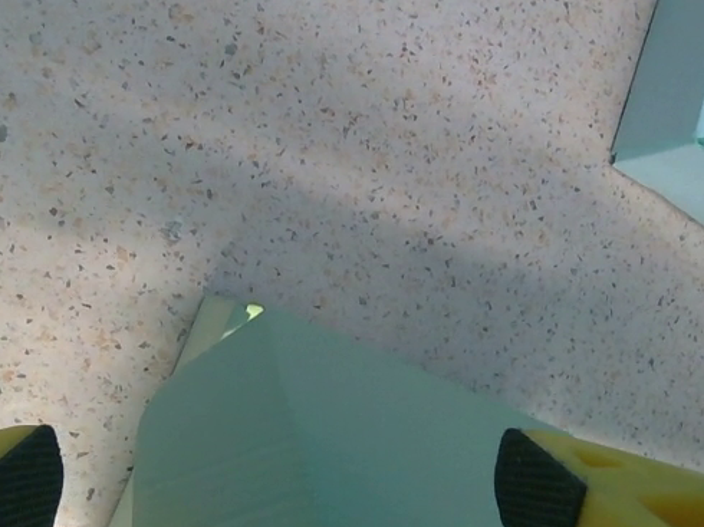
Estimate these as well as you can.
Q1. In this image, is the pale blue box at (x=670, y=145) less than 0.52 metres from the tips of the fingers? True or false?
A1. True.

